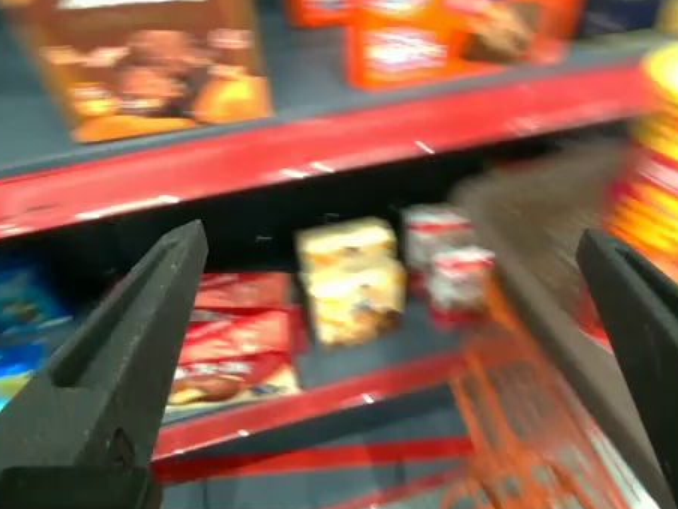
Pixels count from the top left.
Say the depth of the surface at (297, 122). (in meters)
0.385 metres.

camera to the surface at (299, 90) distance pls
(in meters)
0.403 metres.

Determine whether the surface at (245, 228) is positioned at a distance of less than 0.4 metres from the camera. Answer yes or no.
No.

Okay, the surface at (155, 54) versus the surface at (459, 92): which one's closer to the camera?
The surface at (155, 54).

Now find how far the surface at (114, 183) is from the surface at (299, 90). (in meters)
0.161 metres.

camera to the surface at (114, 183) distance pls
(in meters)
0.381 metres.

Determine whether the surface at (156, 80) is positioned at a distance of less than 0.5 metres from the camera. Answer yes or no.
Yes.

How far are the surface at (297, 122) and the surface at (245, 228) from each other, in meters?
0.336 metres.

